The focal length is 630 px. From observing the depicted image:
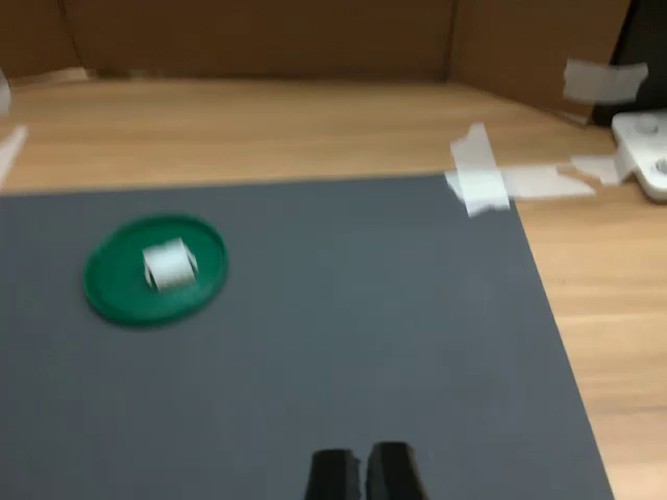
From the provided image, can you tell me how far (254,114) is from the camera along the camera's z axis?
1.711 ft

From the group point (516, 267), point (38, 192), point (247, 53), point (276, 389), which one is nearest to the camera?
point (276, 389)

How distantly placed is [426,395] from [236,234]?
0.169 metres

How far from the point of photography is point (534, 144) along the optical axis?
1.608ft

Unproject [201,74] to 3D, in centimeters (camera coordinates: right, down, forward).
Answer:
(-11.6, -15.4, 55.4)

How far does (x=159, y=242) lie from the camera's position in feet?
1.375

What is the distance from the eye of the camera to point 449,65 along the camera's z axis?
53.8 centimetres

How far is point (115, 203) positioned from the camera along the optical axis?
45.0cm

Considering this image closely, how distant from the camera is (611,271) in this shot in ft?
1.327

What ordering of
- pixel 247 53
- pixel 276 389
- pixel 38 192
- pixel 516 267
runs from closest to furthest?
1. pixel 276 389
2. pixel 516 267
3. pixel 38 192
4. pixel 247 53

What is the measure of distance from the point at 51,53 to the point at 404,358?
1.319 ft

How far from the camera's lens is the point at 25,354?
0.365m

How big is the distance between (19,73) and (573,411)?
0.505 metres

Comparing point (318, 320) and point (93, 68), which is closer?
point (318, 320)

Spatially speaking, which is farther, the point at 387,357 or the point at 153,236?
the point at 153,236

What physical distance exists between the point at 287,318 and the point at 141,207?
14.4 centimetres

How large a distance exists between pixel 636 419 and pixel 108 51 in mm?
480

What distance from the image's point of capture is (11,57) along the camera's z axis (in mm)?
533

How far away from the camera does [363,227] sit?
43.1 cm

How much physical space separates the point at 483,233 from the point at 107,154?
0.287 meters

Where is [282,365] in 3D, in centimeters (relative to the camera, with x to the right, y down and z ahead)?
(-3.0, 6.4, 35.8)

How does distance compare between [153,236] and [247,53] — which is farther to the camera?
[247,53]

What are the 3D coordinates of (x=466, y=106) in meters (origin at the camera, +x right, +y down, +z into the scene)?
(0.108, -0.120, 0.524)
